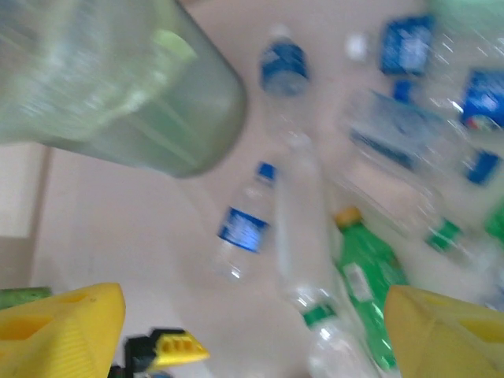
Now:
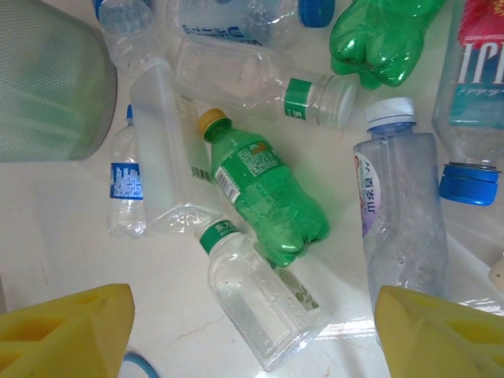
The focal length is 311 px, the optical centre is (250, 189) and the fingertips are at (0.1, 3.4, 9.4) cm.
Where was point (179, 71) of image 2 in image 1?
[338, 166]
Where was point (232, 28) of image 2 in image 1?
[402, 154]
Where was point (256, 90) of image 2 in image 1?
[409, 214]
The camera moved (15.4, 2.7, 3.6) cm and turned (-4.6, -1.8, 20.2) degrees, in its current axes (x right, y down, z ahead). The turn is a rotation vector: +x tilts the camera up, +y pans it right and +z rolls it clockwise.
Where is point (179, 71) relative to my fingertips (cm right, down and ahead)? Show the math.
In image 1: (338, 166)
Lens distortion: small
Corrected for the turn = (338, 166) rotated by (4.6, 1.8, -20.2) degrees = (332, 109)
Parallax in x = 332 − 179 = 153 px
Pixels from centre = 332 − 250 = 82 px
Depth = (focal length × move right − pixels from centre × move ahead) ÷ parallax = (311 × 15.4 − 82 × 3.6) ÷ 153 = (4789.4 − 295.2) ÷ 153 = 4494.2 ÷ 153 = 29.4 cm
Right of the camera = (x − centre x) × depth ÷ focal length = (179 − 250) × 29.4 ÷ 311 = -6.7 cm
Down from the camera = (y − centre y) × depth ÷ focal length = (71 − 189) × 29.4 ÷ 311 = -11.2 cm
From the fingertips = (right, down, depth) − fingertips = (-6.7, -11.2, 29.4) − (0.1, 3.4, 9.4) = (-6.8, -14.6, 20.0) cm
Between the fingers? no
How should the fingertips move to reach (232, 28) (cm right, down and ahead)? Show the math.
In image 1: (402, 154)
Lens distortion: small
Corrected for the turn = (402, 154) rotated by (4.6, 1.8, -20.2) degrees = (390, 74)
Parallax in x = 390 − 232 = 158 px
Pixels from centre = 390 − 250 = 140 px
Depth = (focal length × move right − pixels from centre × move ahead) ÷ parallax = (311 × 15.4 − 140 × 3.6) ÷ 158 = (4789.4 − 504) ÷ 158 = 4285.4 ÷ 158 = 27.1 cm
Right of the camera = (x − centre x) × depth ÷ focal length = (232 − 250) × 27.1 ÷ 311 = -1.6 cm
Down from the camera = (y − centre y) × depth ÷ focal length = (28 − 189) × 27.1 ÷ 311 = -14.0 cm
From the fingertips = (right, down, depth) − fingertips = (-1.6, -14.0, 27.1) − (0.1, 3.4, 9.4) = (-1.7, -17.4, 17.7) cm
Between the fingers? no
